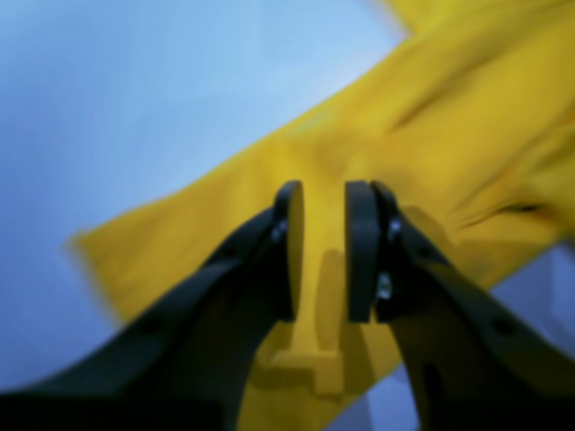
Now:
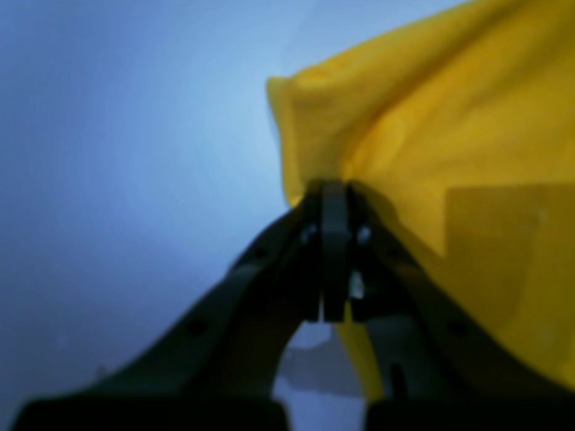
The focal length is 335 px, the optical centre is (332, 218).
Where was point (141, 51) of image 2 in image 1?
[45, 237]
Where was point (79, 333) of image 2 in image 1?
out of view
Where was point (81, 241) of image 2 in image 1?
[10, 372]
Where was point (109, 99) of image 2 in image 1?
[25, 269]
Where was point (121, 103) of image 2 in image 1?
[34, 270]
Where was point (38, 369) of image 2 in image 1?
out of view
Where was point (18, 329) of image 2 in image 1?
out of view
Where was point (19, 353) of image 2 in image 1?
out of view
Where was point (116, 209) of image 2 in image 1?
[35, 341]
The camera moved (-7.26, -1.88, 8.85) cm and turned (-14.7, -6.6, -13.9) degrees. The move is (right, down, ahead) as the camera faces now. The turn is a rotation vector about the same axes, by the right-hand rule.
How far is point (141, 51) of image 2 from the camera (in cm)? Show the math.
Same point in image 1: (45, 237)
Lens distortion: small
Without the rotation = (45, 237) rotated by (14.7, 6.6, 13.9) degrees = (109, 90)
Disparity in y = 90 − 51 = 39 px
Pixels from centre = 90 − 218 = -128 px
Depth = (focal length × move down − pixels from centre × move ahead) ÷ disparity = (335 × (-1.88) − (-128) × 8.85) ÷ 39 = (-629.8 − (-1132.8)) ÷ 39 = 503 ÷ 39 = 12.9 cm
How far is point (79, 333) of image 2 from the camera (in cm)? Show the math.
Same point in image 1: out of view, so can't triangulate
Depth ≈ 16.0 cm
